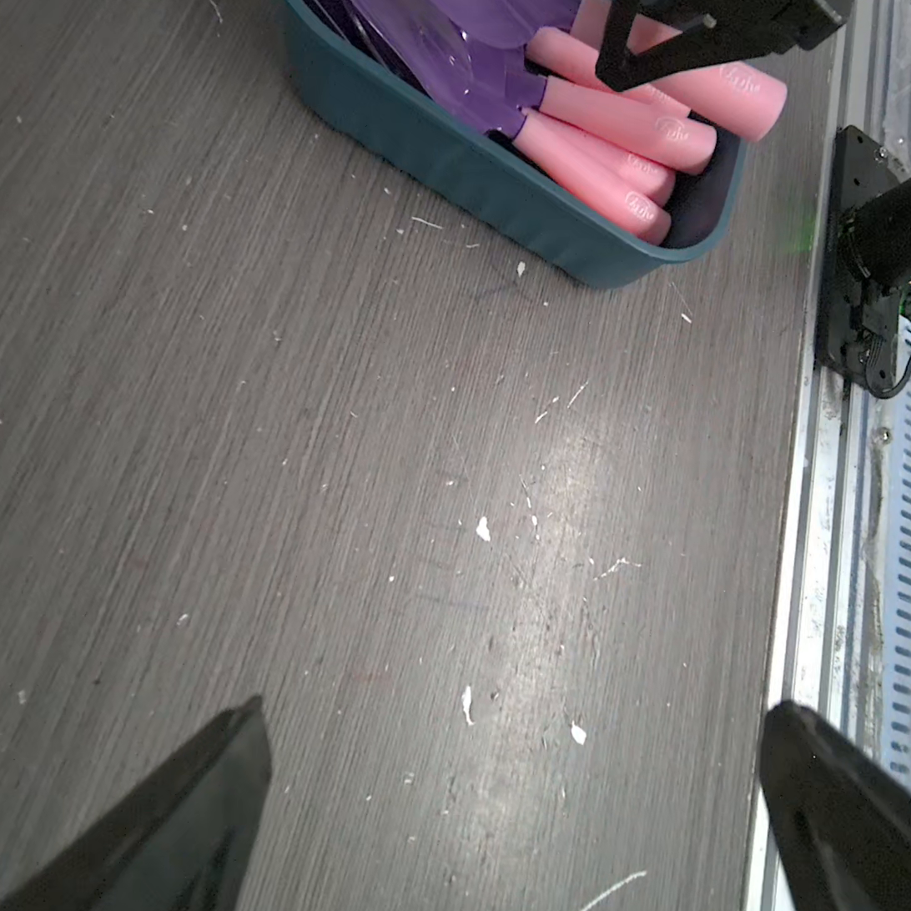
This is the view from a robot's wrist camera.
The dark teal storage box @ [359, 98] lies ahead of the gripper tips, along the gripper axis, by 22.5 centimeters.
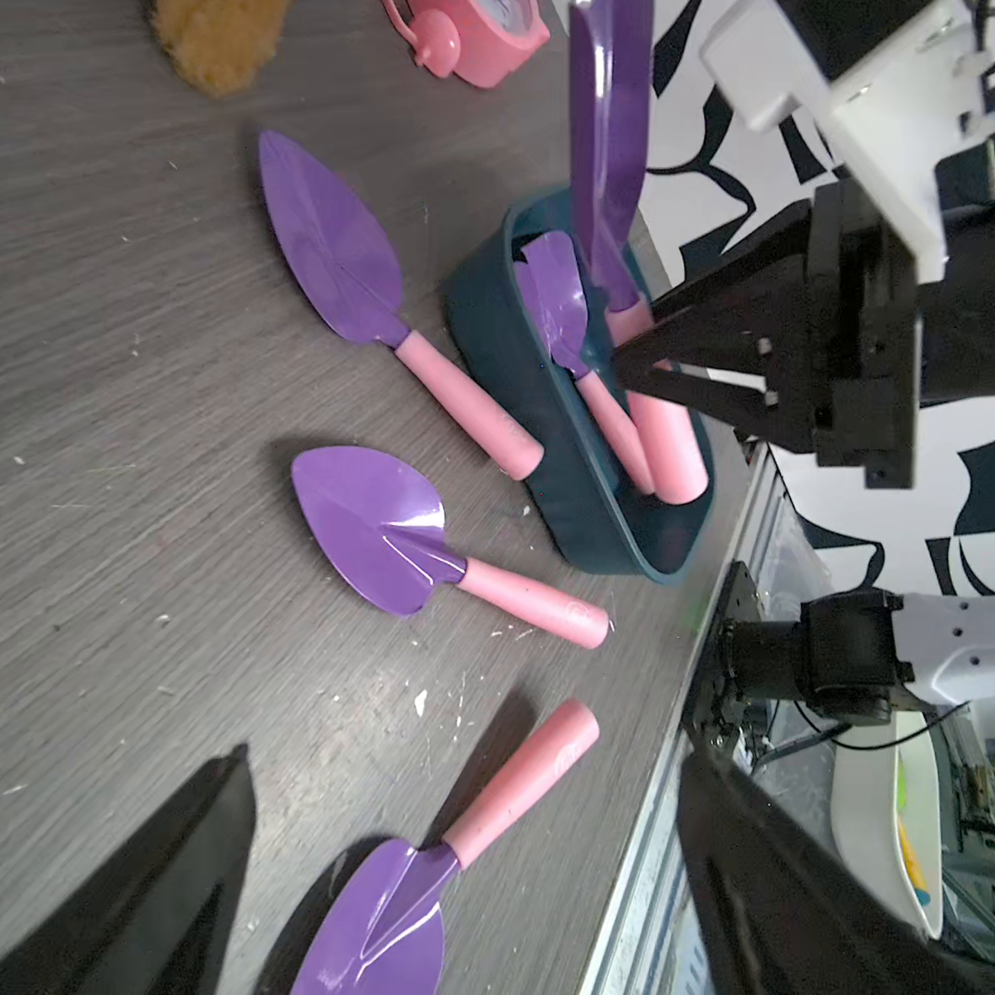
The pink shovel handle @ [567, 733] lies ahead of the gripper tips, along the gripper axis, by 15.2 centimeters.
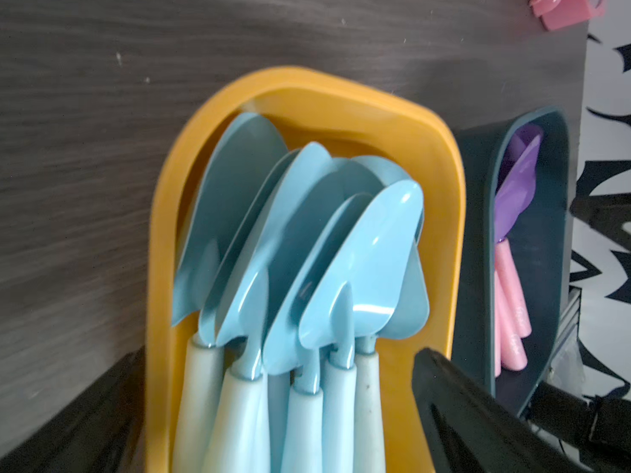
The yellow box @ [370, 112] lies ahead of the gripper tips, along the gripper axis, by 5.8 centimeters.
